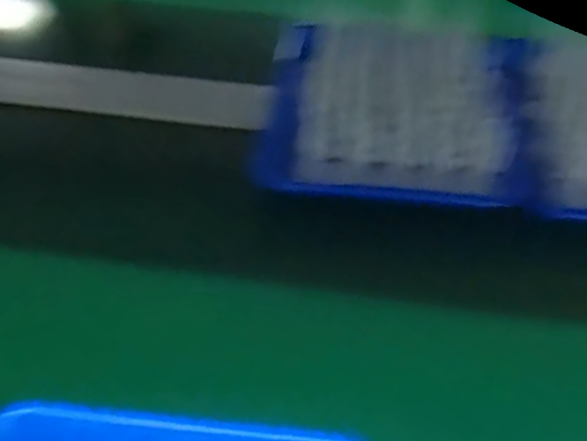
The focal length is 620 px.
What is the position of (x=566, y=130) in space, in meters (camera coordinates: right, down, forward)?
(0.268, -0.088, 0.605)

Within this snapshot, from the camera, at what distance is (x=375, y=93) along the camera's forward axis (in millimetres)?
640

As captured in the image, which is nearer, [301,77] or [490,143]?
[490,143]

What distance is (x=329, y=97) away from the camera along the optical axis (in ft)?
2.06

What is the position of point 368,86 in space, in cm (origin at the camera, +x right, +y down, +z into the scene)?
(7.9, -14.0, 64.6)

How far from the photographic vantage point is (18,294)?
85.4cm

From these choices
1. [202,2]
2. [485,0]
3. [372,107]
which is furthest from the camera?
[202,2]

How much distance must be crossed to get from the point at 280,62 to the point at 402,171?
0.24 meters

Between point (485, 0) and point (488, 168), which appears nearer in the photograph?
point (488, 168)

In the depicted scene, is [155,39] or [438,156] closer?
[438,156]

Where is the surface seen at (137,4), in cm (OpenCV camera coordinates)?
(-35.7, -49.5, 141.6)

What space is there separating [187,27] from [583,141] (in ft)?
3.71

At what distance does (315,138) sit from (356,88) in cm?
9.1

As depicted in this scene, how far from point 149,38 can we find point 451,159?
1.14m

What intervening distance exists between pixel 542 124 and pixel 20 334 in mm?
732

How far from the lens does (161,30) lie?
1.50m

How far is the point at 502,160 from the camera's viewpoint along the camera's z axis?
1.868 ft

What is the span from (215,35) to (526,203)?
112.1 cm

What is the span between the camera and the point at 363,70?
0.66 meters

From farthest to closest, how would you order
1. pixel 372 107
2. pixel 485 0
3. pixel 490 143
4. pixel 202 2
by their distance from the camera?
pixel 202 2 > pixel 485 0 > pixel 372 107 > pixel 490 143

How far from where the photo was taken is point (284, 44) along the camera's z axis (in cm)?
74.9

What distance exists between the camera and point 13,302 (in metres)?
0.86

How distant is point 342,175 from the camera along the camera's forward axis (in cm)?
59.1
